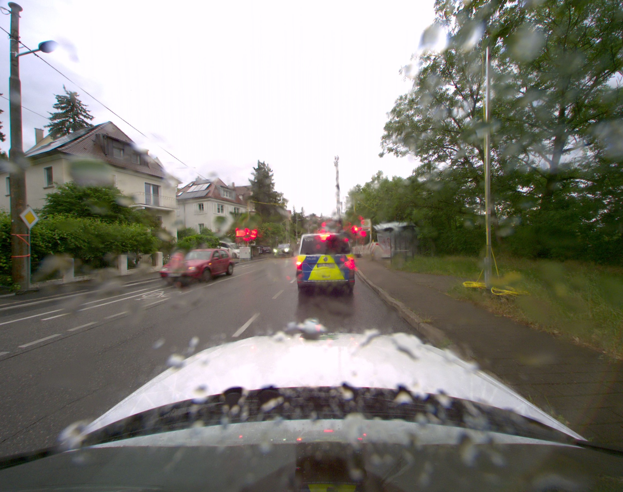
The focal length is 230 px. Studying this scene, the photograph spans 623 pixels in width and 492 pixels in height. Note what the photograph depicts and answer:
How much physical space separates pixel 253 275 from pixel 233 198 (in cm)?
3096

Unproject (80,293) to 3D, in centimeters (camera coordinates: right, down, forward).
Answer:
(-759, 157, 751)

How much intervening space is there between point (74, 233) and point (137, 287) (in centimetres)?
376

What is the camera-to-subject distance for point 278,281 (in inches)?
395

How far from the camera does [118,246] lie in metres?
11.6

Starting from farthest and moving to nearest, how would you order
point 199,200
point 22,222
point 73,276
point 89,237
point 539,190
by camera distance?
point 199,200
point 539,190
point 89,237
point 73,276
point 22,222

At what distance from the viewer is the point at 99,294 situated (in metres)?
7.74

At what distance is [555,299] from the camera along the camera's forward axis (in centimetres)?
391

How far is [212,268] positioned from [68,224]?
6.06 m

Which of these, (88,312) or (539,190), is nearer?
(88,312)

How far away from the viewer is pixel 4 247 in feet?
25.0

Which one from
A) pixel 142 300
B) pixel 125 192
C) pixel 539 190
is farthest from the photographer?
pixel 125 192

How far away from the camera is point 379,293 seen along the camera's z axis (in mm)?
7063

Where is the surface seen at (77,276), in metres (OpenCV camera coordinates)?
(-9.96, 1.30, 9.74)

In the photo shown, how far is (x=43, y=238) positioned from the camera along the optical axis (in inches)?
336

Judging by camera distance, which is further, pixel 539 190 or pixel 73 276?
pixel 539 190

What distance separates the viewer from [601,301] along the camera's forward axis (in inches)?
162

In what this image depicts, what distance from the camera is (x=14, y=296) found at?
7.03m

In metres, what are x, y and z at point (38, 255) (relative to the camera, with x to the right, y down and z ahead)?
(-10.78, 0.42, 9.07)

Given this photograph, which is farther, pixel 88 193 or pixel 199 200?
pixel 199 200

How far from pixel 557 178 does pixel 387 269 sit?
9.58 meters

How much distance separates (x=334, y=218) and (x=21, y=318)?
54.2 m

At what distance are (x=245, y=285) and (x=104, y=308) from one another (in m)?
4.07
